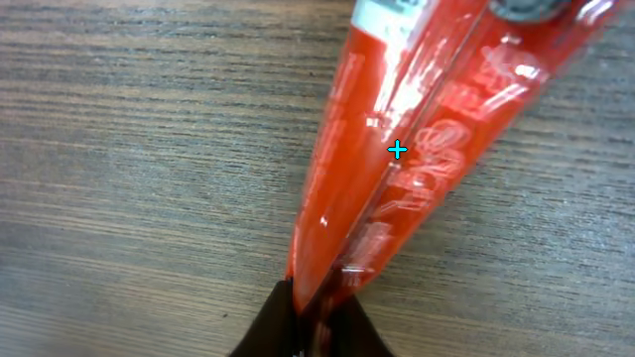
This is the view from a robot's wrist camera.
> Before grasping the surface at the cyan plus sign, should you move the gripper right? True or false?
True.
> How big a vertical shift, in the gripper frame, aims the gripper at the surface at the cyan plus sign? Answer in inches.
Estimate: 2.0 inches up.
